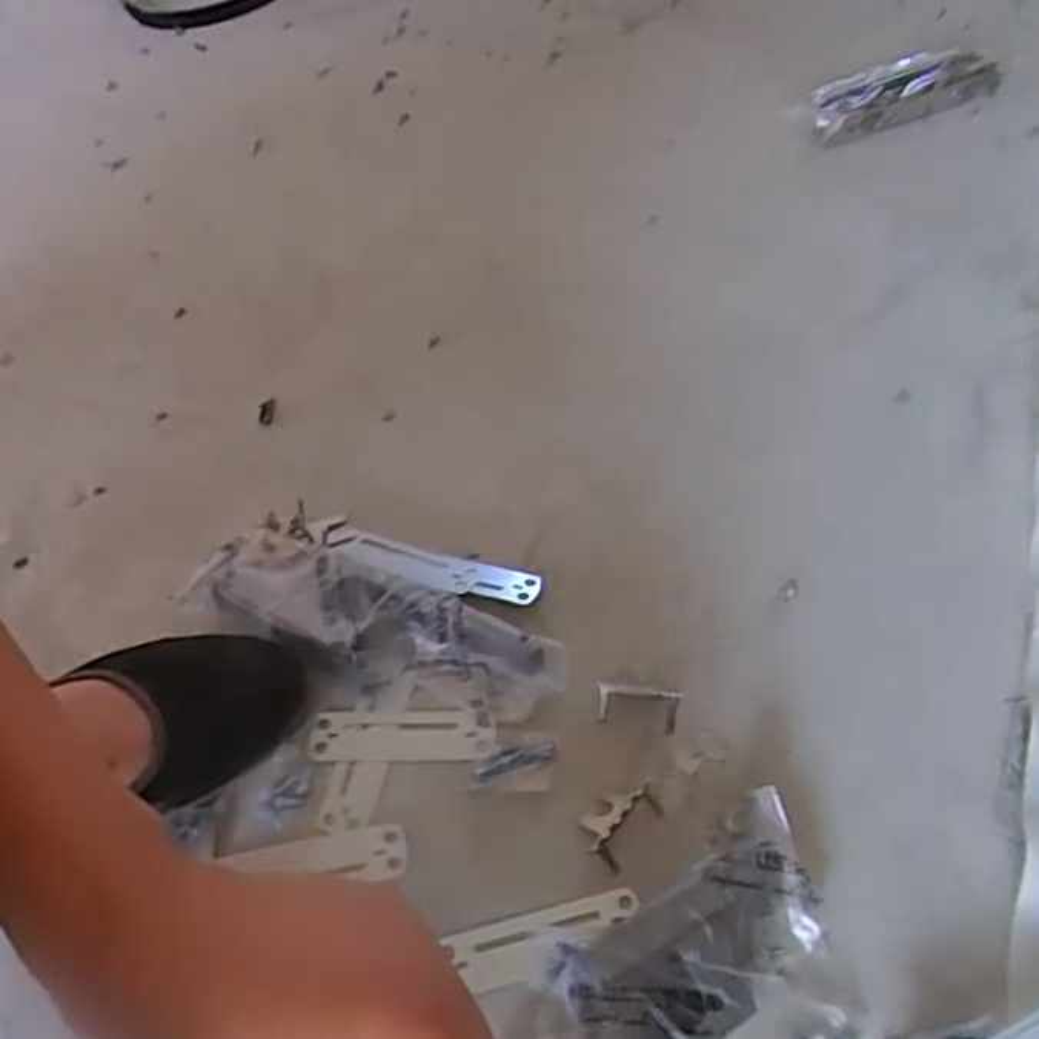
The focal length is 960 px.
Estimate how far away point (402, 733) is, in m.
0.496
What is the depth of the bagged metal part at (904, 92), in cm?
76.2
